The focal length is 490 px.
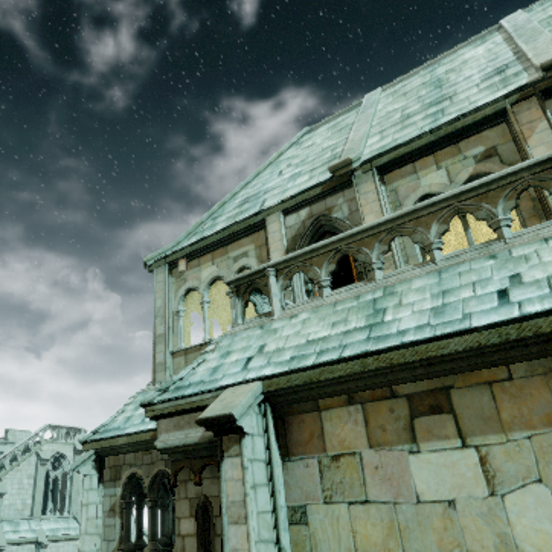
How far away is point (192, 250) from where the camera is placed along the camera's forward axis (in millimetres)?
14699

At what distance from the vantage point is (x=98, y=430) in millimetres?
12986

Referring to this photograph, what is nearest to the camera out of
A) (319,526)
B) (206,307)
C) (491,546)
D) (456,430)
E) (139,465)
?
(491,546)

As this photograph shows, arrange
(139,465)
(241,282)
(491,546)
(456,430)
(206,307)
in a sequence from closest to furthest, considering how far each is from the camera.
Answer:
(491,546), (456,430), (241,282), (139,465), (206,307)

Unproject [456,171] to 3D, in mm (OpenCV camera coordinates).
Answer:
(3729, -2245, 11152)

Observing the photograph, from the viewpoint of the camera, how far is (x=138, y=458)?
12126 millimetres

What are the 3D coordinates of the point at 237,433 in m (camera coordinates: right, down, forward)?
(-0.63, 2.33, 7.26)

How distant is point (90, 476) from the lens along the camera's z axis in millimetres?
12514

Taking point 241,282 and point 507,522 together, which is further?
point 241,282

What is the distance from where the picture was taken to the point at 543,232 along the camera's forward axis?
7.47m

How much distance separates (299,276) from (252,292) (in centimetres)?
242

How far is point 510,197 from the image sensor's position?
8011 millimetres

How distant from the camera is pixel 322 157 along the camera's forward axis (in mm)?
15340

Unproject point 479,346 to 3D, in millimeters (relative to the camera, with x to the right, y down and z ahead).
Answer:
(2359, 842, 6349)

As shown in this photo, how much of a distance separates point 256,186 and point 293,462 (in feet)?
36.5

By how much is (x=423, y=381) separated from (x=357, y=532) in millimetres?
2156

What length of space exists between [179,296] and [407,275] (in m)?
8.16

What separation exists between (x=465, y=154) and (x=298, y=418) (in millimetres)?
6948

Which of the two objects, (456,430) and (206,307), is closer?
(456,430)

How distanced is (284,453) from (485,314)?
348 cm

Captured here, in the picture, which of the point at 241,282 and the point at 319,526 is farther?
the point at 241,282

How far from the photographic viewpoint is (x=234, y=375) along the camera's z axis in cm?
828

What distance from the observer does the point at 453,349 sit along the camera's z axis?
21.3 ft
